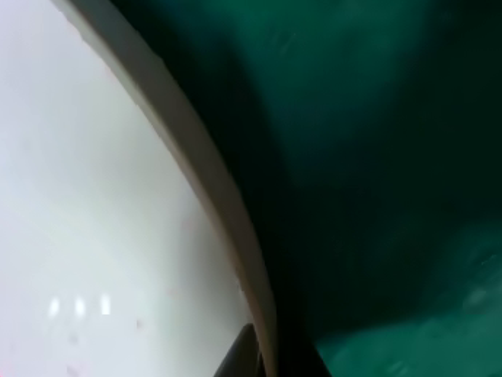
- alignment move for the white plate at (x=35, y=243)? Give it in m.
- left: 0.054 m, then up: 0.013 m
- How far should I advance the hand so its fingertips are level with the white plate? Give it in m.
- 0.019 m
